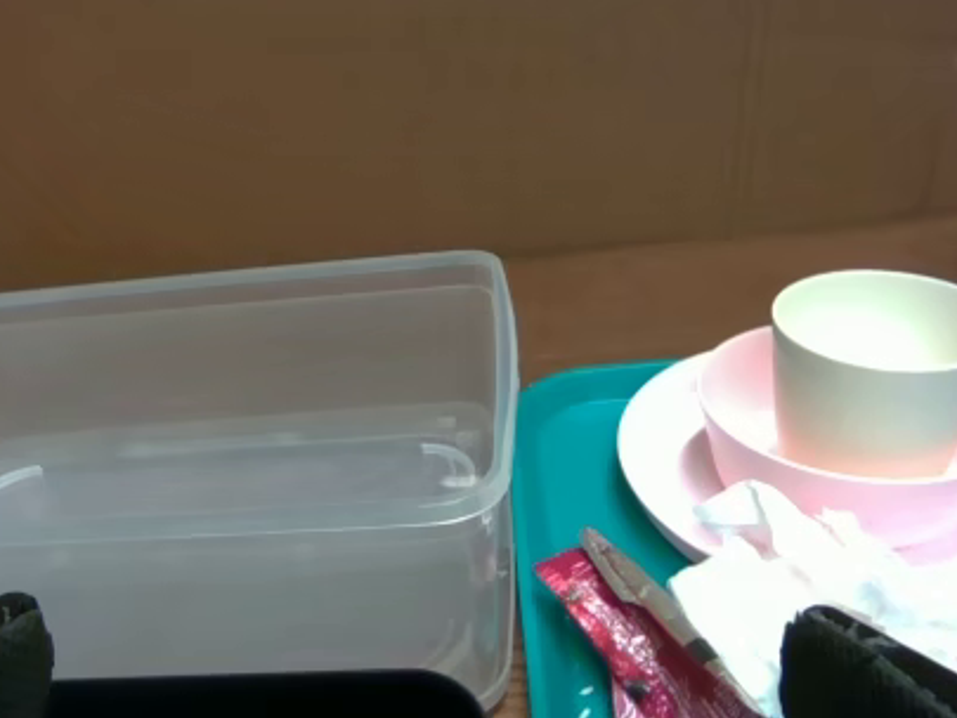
Q: Suppose someone pokes the pink dish at pixel (908, 508) so it slides left in the picture; does it go toward the centre or away from the centre of the frame?
A: toward the centre
Q: After a quarter turn to the right, which edge would the pink dish at pixel (908, 508) be closer to, the bottom or top?
A: bottom
